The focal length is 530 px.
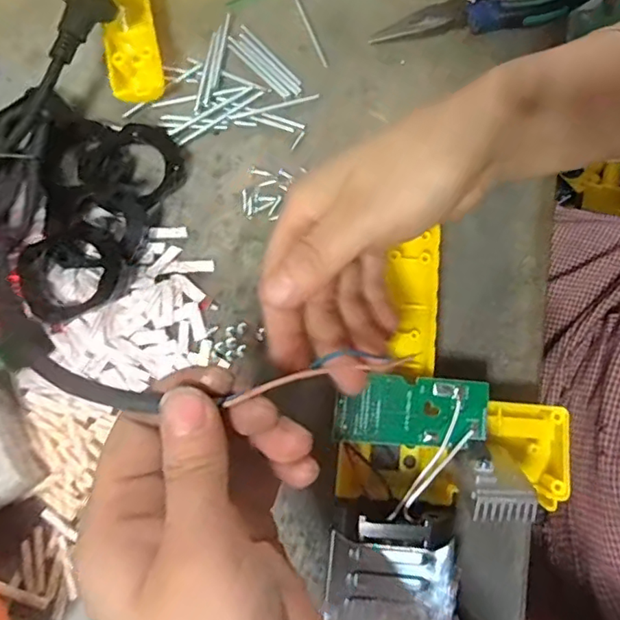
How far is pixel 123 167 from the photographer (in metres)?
0.347

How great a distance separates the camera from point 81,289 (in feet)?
1.096

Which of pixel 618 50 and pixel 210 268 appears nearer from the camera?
pixel 618 50

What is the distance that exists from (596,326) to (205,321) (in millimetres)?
333

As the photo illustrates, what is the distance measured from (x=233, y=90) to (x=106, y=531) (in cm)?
26.6

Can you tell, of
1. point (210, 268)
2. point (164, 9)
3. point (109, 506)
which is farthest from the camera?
point (164, 9)

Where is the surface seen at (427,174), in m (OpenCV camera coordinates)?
(0.046, -0.053, 0.191)

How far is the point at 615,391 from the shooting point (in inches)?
15.21

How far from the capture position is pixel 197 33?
14.21 inches

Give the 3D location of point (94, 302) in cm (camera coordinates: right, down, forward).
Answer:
(-11.9, -0.8, 32.6)

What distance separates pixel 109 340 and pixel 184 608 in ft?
0.633

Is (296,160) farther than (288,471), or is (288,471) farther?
(296,160)

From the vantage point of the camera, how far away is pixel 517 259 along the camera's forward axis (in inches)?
12.06

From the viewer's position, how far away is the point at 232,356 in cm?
32.1

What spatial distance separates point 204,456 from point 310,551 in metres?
0.140

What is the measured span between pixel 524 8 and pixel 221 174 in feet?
0.765

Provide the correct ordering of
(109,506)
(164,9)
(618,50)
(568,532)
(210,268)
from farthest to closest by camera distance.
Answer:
(568,532) → (164,9) → (210,268) → (618,50) → (109,506)

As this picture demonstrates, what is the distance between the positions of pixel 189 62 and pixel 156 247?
0.433ft

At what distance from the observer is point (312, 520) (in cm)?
30.9

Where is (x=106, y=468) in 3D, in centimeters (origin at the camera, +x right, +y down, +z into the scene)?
(-6.5, 5.0, 19.9)

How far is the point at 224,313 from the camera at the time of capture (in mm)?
327

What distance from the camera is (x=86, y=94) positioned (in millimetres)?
363

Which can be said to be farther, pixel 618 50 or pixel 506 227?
pixel 506 227
